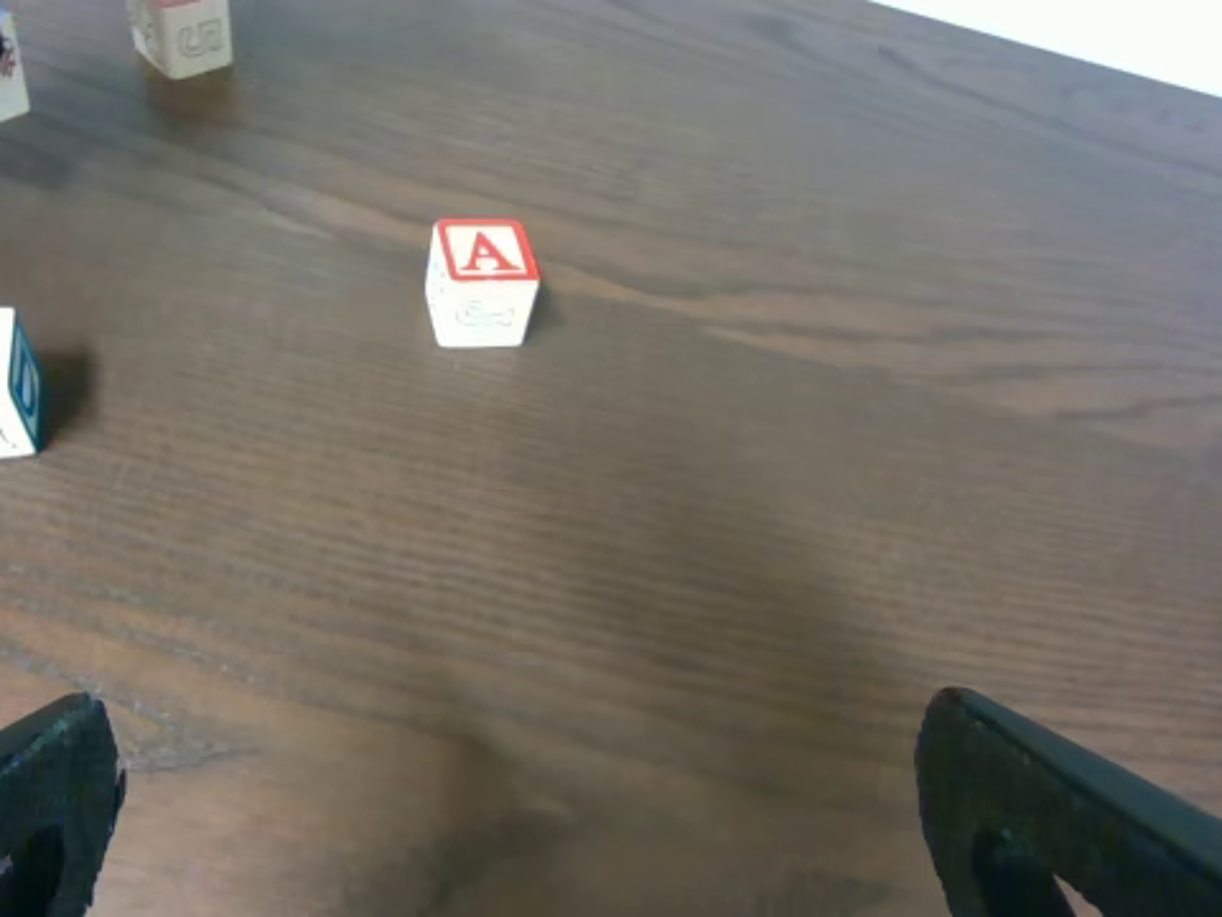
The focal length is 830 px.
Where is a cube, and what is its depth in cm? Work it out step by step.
Pixel: (479, 266)
Endpoints: (482, 220), (482, 345)
Apparent span = 345 - 220 = 125 px
Real span: about 4.0 cm
Distance from the camera = focal length * real span / apparent span = 830 * 4.0 / 125 = 26.6 cm
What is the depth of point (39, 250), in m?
0.270
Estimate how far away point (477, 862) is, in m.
0.187
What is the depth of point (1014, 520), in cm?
28.0
